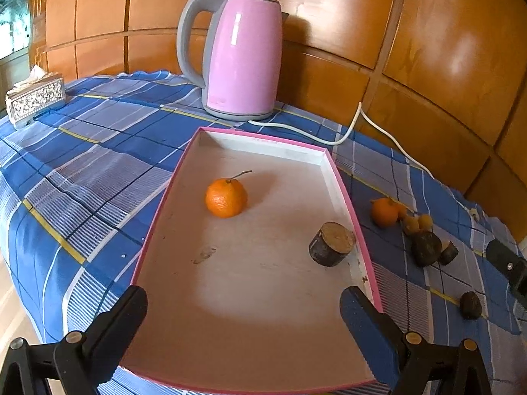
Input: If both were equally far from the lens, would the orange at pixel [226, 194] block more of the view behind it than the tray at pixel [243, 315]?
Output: No
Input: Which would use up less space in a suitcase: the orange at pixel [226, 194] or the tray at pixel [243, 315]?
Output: The orange
